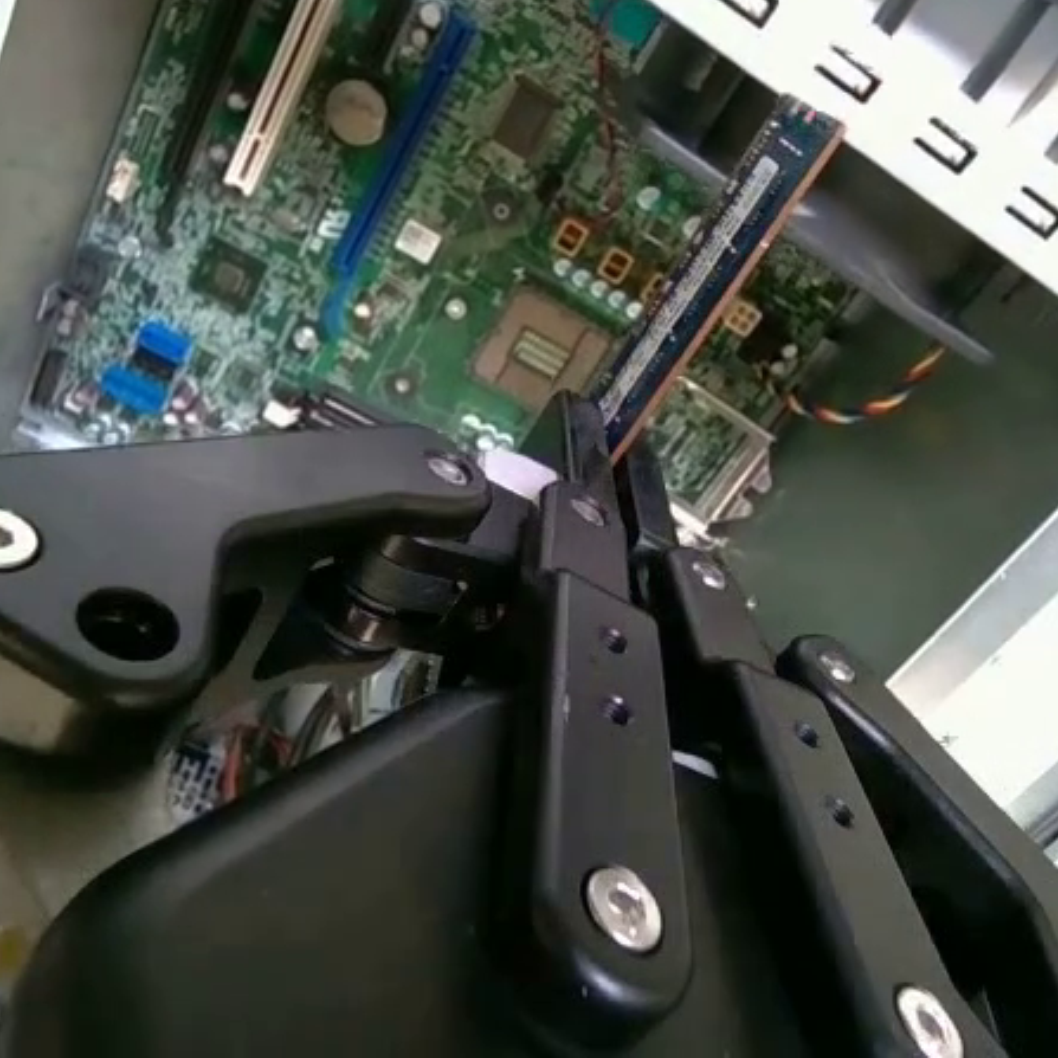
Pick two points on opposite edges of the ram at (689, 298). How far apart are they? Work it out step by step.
Actual size ≈ 5.4 cm
Edges: (605, 426), (815, 111)
Size in pixels = sqrt((815 - 605)^2 + (426 - 111)^2) = 379 px
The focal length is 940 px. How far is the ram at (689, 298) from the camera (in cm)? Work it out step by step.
Distance = focal length * actual size / size in pixels = 940 * 5.4 / 379 = 13.4 cm
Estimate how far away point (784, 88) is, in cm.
15.6
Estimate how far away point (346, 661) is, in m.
0.102
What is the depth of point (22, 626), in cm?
6.2
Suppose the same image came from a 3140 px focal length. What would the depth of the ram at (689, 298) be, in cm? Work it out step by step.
Distance = focal length * actual size / size in pixels = 3140 * 5.4 / 379 = 44.7 cm
